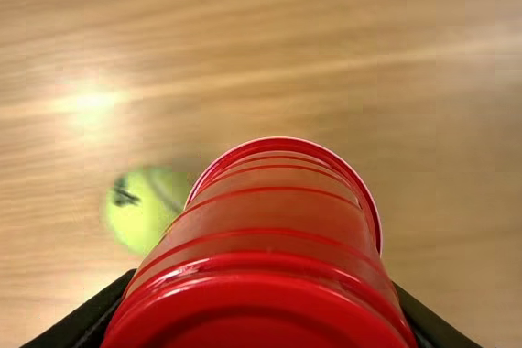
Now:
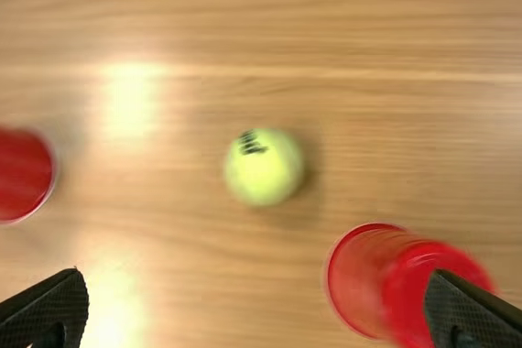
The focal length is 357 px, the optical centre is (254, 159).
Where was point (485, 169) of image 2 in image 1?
[416, 162]
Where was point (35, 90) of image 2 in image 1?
out of view
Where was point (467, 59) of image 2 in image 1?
[382, 37]
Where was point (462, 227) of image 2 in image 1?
[397, 233]
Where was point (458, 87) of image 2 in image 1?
[375, 71]
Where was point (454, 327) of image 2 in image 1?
on the gripper
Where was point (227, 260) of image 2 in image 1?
hidden
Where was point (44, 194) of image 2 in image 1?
out of view
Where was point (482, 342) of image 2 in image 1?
on the gripper
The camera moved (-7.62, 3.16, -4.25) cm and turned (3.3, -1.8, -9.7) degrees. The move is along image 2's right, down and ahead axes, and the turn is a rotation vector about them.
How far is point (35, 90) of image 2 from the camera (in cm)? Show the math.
Match in image 1: out of view, so can't triangulate
Depth ≈ 36.6 cm
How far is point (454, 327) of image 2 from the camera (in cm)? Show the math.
Match in image 1: it moves with the camera, so can't triangulate
Depth ≈ 8.0 cm
